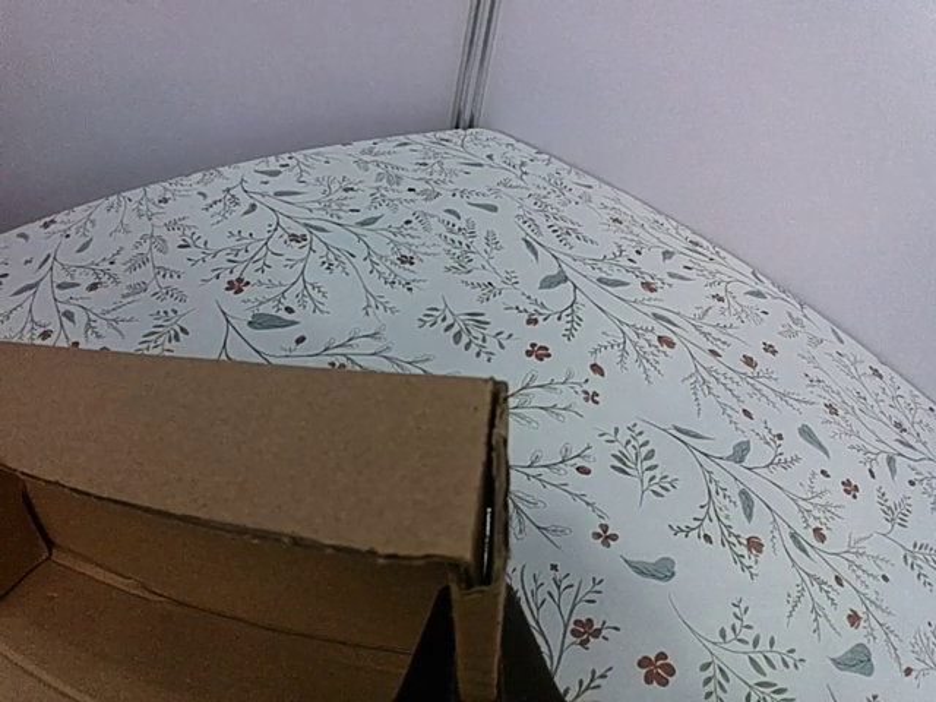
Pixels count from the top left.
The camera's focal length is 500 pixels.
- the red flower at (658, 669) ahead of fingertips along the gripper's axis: 3.3 centimeters
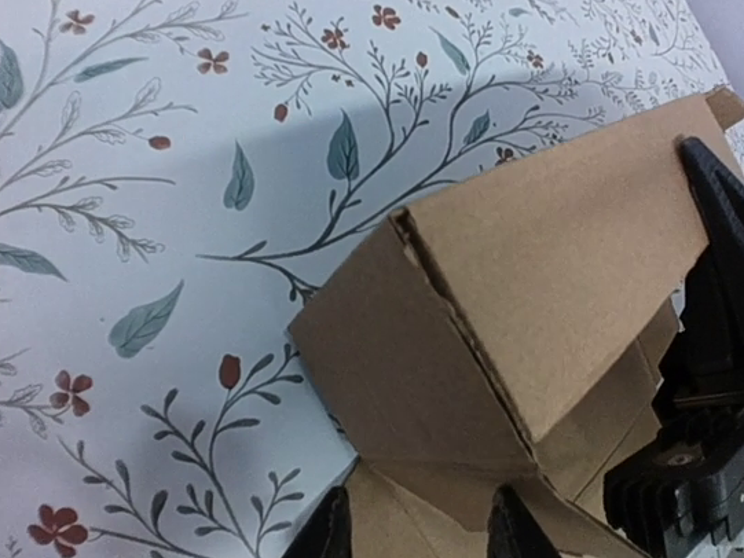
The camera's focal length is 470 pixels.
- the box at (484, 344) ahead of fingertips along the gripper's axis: 0.6 centimeters
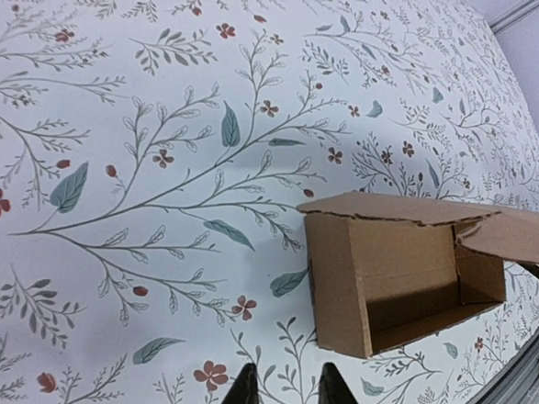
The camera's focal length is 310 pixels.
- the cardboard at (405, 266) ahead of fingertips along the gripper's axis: 14.6 centimeters
